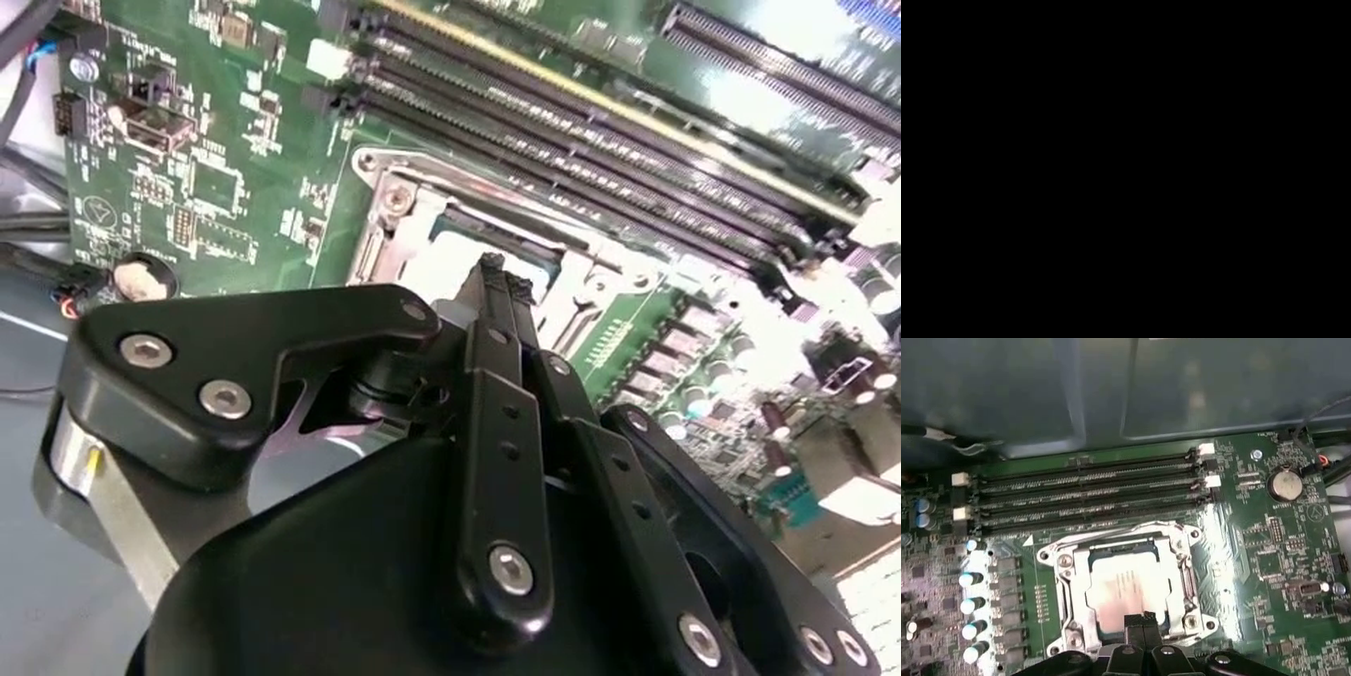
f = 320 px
Can you tell if the spot at (1135, 622) is closer to the camera than the coin battery at pixel (1282, 481)?
[A] No
[B] Yes
[B] Yes

What's the distance from my viewpoint to the spot at (972, 508)?
[A] 7.2in
[B] 3.6in
[A] 7.2in

Judging from the image, how far is the cpu at pixel (1126, 584) from the spot at (972, 508)?
[A] 7.0in
[B] 12.6in
[C] 3.9in
[C] 3.9in

How far back from the lens is the spot at (1220, 572)?
[A] 15.0in
[B] 7.9in
[C] 28.7in
[B] 7.9in

What's the depth to the cpu at pixel (1126, 584)?
[A] 7.4in
[B] 22.0in
[C] 15.3in
[D] 10.6in
[A] 7.4in

Given 4in, is the spot at (1223, 508) nearer the camera than that?
[A] Yes
[B] No
[B] No

What depth would a depth sensor at the camera report for the spot at (993, 484)?
[A] 7.7in
[B] 3.7in
[C] 1.8in
[A] 7.7in

